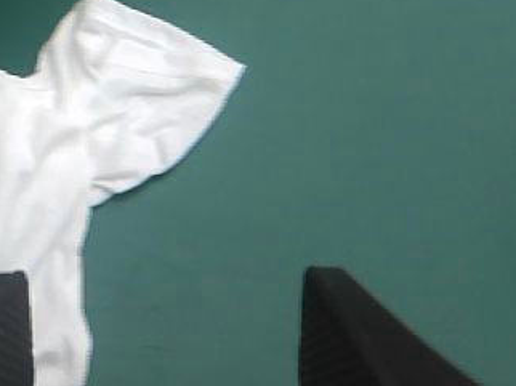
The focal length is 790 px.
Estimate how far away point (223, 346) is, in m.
0.448
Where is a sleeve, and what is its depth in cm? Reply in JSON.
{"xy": [141, 84], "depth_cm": 51.2}
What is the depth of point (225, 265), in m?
0.468
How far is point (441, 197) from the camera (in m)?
0.494
